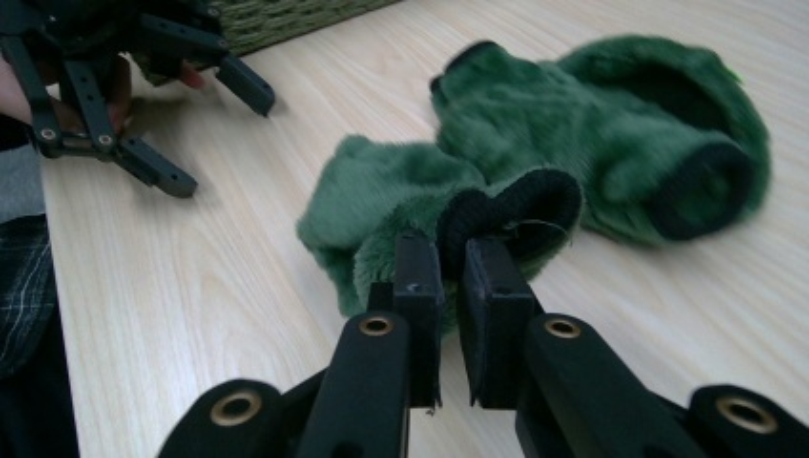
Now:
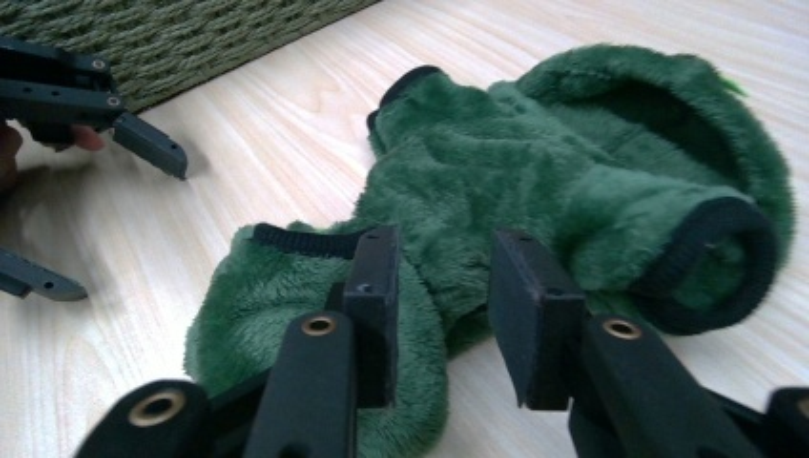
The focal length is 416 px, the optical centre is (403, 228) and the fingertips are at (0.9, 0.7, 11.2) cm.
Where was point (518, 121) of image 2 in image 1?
[560, 87]
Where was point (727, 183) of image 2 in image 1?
[724, 134]
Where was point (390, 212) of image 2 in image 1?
[461, 141]
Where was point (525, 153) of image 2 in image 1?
[571, 103]
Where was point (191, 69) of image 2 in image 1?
[273, 29]
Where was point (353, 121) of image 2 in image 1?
[413, 84]
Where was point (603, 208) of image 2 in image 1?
[633, 139]
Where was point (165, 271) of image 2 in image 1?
[256, 184]
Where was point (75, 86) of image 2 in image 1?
[195, 27]
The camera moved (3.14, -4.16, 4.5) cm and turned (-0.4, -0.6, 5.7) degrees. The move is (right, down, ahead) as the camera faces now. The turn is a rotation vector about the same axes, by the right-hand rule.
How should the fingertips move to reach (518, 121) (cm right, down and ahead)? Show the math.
Match in image 1: (560, 87)
Lens distortion: small
Corrected for the turn = (560, 87) rotated by (0.4, 0.6, -5.7) degrees = (550, 68)
Disparity in y = 68 − 121 = -53 px
Pixels from centre = 68 − 228 = -160 px
Depth = (focal length × move down − pixels from centre × move ahead) / disparity = (416 × (-4.16) − (-160) × 4.5) / (-53) = (-1730.56 − (-720)) / (-53) = -1010.56 / (-53) = 19.1 cm
Right of the camera = (x − centre x) × depth / focal length = (518 − 403) × 19.1 / 416 = 5.3 cm
Down from the camera = (y − centre y) × depth / focal length = (121 − 228) × 19.1 / 416 = -4.9 cm
Offset = (right, down, depth) − fingertips = (5.3, -4.9, 19.1) − (0.9, 0.7, 11.2) = (4.4, -5.6, 7.9) cm
Is that point where the fingertips would close? no
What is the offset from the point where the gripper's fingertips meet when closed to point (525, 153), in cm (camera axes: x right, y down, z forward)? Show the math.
Match in image 1: (571, 103)
Lens distortion: small
Corrected for the turn = (571, 103) rotated by (0.4, 0.6, -5.7) degrees = (563, 83)
Disparity in y = 83 − 153 = -70 px
Pixels from centre = 83 − 228 = -145 px
Depth = (focal length × move down − pixels from centre × move ahead) / disparity = (416 × (-4.16) − (-145) × 4.5) / (-70) = (-1730.56 − (-652.5)) / (-70) = -1078.06 / (-70) = 15.4 cm
Right of the camera = (x − centre x) × depth / focal length = (525 − 403) × 15.4 / 416 = 4.5 cm
Down from the camera = (y − centre y) × depth / focal length = (153 − 228) × 15.4 / 416 = -2.8 cm
Offset = (right, down, depth) − fingertips = (4.5, -2.8, 15.4) − (0.9, 0.7, 11.2) = (3.6, -3.5, 4.2) cm
Is that point where the fingertips would close? no
